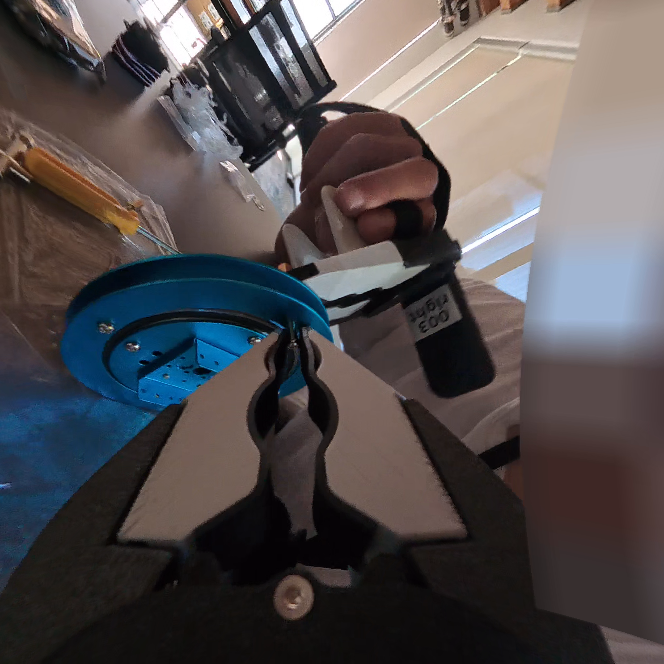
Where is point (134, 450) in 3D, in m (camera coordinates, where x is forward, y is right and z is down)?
(0.074, -0.044, 0.027)

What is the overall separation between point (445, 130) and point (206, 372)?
179.94 inches

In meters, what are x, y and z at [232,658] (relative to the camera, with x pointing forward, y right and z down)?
(0.041, -0.013, 0.041)

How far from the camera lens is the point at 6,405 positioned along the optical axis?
131 millimetres

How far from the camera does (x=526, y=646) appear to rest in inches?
1.80

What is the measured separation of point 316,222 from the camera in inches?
8.77

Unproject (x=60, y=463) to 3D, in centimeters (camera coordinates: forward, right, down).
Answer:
(13.9, -11.6, 5.6)

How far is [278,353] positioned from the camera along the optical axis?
4.58 inches

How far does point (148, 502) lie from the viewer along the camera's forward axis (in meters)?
0.063

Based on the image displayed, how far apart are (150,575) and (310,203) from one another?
21.6 cm

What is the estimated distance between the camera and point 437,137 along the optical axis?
159.82 inches

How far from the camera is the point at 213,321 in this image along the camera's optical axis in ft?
0.458

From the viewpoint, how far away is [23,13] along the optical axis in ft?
0.821

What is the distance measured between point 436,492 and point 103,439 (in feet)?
0.530

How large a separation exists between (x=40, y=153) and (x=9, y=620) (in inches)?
9.41

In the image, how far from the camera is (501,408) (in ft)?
0.985

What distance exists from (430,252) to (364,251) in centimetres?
4.6
